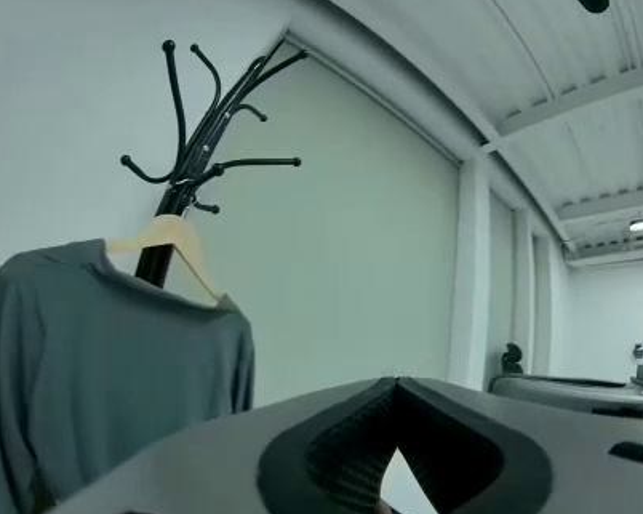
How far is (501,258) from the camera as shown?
176.6cm

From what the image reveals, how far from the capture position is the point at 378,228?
1251 millimetres

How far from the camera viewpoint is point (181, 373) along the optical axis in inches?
14.97

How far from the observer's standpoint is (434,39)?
3.642ft

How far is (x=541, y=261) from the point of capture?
213.8cm

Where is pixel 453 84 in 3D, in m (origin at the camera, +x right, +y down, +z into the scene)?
(0.772, -1.139, 1.195)

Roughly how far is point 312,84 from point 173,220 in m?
1.21

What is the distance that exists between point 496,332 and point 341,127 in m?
1.93

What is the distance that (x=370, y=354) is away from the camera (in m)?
1.12

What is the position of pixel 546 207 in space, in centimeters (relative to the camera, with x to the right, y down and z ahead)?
(242.2, -58.7, 187.9)

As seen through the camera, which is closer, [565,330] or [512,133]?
[512,133]

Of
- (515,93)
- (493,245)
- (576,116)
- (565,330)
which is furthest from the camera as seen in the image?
(565,330)

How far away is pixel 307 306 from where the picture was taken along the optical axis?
1038 millimetres

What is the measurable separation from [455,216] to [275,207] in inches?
50.26

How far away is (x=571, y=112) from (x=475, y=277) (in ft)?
4.54

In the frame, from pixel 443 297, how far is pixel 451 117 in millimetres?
1296

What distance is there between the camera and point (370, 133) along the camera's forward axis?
4.334 ft

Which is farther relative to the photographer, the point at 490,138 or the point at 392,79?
the point at 490,138

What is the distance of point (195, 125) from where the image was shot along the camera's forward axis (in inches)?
31.35

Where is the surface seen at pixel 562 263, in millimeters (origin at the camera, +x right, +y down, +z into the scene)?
(3505, 84, 2421)

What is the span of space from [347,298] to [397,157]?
0.93 metres

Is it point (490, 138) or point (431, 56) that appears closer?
point (431, 56)

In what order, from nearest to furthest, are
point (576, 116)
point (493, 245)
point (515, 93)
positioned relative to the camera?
point (576, 116), point (515, 93), point (493, 245)
